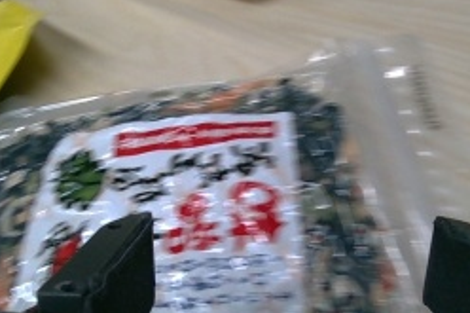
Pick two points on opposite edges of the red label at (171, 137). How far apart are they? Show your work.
True span ≈ 7.6 cm
Opposite edges: (115, 145), (273, 125)
Apparent span = √((273 − 115)² + (145 − 125)²) = 159 px
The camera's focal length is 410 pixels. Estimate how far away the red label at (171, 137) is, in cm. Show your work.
Depth = focal length × true span / apparent span = 410 × 7.6 / 159 = 19.6 cm
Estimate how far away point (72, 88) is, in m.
0.248
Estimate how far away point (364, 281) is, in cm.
15.0
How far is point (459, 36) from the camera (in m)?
0.220
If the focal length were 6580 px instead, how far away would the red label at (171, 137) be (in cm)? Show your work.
Depth = focal length × true span / apparent span = 6580 × 7.6 / 159 = 314.5 cm
